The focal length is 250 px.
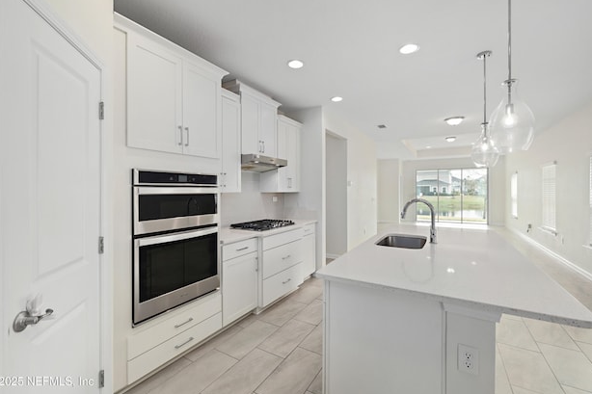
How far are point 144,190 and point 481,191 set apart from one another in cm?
1110

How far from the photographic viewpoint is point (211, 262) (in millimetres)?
2260

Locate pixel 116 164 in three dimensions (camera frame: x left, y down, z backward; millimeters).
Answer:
(1162, -213, -1622)

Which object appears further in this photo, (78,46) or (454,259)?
(454,259)

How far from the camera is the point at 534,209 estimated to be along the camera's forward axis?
20.1 ft

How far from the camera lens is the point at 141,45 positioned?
176cm

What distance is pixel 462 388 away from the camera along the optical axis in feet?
3.81

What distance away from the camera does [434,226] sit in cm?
214

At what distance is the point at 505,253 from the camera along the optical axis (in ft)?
5.83

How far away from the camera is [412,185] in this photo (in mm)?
10376

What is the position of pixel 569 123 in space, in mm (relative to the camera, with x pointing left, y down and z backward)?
(-4858, -1307, -4423)

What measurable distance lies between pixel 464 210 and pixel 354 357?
33.6 feet

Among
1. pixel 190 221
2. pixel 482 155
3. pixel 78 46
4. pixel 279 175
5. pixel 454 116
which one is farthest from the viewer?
pixel 454 116

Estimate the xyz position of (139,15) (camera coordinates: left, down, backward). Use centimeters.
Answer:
(123, -142, -195)

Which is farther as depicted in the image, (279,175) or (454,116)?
(454,116)

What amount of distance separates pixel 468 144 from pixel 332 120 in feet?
19.1

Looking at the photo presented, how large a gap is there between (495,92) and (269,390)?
14.1 ft

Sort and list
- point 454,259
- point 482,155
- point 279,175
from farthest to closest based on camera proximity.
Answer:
point 279,175, point 482,155, point 454,259

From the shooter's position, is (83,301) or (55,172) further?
(83,301)

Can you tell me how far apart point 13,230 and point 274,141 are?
109 inches

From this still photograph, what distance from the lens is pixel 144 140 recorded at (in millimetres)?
1769

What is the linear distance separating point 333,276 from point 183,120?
1693mm

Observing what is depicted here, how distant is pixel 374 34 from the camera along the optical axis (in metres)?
2.12
